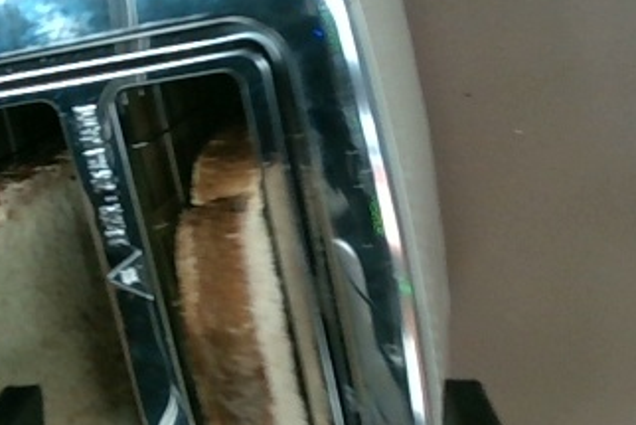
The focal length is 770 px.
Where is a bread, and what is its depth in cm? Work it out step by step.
Position in the image: (238, 340)
Edge pixels: (187, 346), (287, 325)
Span in pixels = sqrt((287 - 187)^2 + (346 - 325)^2) = 102 px
Actual span: about 2.6 cm
Depth = focal length * actual span / span in pixels = 770 * 2.6 / 102 = 19.6 cm
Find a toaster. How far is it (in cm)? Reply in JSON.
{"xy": [97, 14], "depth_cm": 19.7}
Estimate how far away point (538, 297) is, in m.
0.388
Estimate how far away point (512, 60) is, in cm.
36.2
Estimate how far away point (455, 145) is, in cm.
37.6
